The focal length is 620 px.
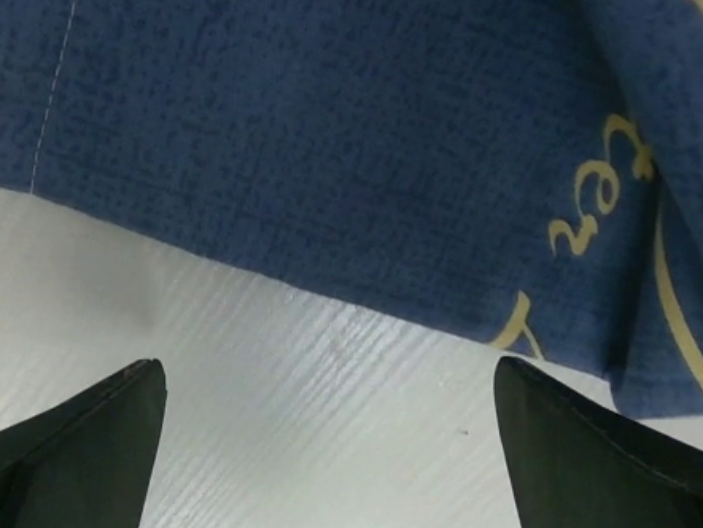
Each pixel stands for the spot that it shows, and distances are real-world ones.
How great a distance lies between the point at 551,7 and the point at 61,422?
0.124 meters

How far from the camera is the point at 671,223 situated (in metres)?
0.141

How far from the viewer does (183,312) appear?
0.156m

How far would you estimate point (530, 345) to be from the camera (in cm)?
17.0

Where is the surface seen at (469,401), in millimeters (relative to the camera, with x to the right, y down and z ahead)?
(34, 40, 180)

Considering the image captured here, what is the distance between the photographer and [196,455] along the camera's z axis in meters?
0.177

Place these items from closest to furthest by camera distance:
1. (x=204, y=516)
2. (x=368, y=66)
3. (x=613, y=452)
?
(x=613, y=452) → (x=368, y=66) → (x=204, y=516)

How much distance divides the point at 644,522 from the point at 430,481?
121mm

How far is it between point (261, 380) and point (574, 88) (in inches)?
4.17

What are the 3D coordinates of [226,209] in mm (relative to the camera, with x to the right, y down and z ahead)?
(-29, -12, 141)

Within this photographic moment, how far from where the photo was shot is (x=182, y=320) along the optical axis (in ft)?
0.516

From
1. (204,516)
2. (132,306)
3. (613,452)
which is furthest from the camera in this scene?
(204,516)

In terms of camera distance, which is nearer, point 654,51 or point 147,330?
point 654,51

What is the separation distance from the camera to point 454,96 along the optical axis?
138 mm

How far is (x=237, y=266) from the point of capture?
14.8 centimetres

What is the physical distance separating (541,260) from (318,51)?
0.245 feet

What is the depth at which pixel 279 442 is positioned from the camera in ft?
0.585

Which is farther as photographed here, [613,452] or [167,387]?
[167,387]

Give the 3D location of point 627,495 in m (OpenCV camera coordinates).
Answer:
(0.036, 0.031, 0.082)

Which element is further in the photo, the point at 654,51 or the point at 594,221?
the point at 594,221

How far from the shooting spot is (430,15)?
0.427 feet

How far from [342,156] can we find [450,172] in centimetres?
2.6

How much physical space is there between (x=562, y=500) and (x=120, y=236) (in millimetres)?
110
